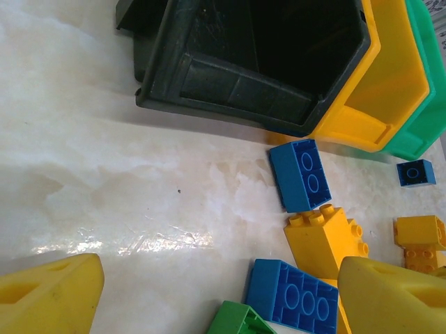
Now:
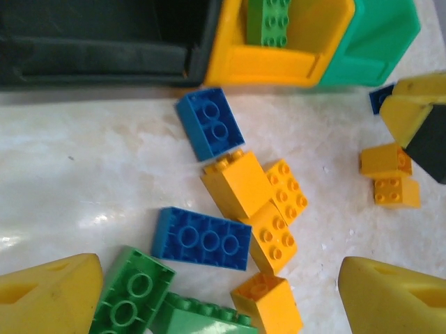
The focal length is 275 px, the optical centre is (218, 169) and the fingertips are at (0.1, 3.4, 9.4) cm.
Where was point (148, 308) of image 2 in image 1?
out of view
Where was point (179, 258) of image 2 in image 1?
[282, 321]
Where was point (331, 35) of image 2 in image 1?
[404, 110]
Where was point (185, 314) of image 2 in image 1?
out of view
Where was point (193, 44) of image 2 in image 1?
[318, 96]
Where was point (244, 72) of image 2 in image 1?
[338, 130]
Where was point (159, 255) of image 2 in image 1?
[269, 317]
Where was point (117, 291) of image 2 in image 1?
out of view
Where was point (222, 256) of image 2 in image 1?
[312, 321]
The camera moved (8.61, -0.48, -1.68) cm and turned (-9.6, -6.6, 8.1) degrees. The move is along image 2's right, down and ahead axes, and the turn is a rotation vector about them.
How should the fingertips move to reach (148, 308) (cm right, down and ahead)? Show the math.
In image 1: out of view, so can't triangulate
Depth by eye ≈ 15.6 cm
Right of the camera = (x - centre x) × depth / focal length = (148 - 218) × 15.6 / 275 = -4.0 cm
Down from the camera = (y - centre y) × depth / focal length = (308 - 169) × 15.6 / 275 = 7.9 cm
Offset = (right, down, depth) - fingertips = (-4.0, 7.9, 15.6) - (0.1, 3.4, 9.4) = (-4.1, 4.5, 6.2) cm
Between the fingers? no
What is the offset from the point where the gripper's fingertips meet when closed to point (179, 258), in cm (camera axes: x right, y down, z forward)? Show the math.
In image 1: (282, 321)
Lens distortion: small
Without the rotation = (282, 321) rotated by (9.6, 6.6, -8.1) degrees = (328, 258)
Parallax in x = 328 - 179 = 149 px
Pixels from centre = 328 - 218 = 110 px
Depth = (focal length × move right - pixels from centre × move ahead) / parallax = (275 × 8.61 - 110 × (-1.68)) / 149 = (2367.75 - (-184.8)) / 149 = 2552.55 / 149 = 17.1 cm
Right of the camera = (x - centre x) × depth / focal length = (179 - 218) × 17.1 / 275 = -2.4 cm
Down from the camera = (y - centre y) × depth / focal length = (258 - 169) × 17.1 / 275 = 5.5 cm
Offset = (right, down, depth) - fingertips = (-2.4, 5.5, 17.1) - (0.1, 3.4, 9.4) = (-2.5, 2.1, 7.7) cm
Between the fingers? no
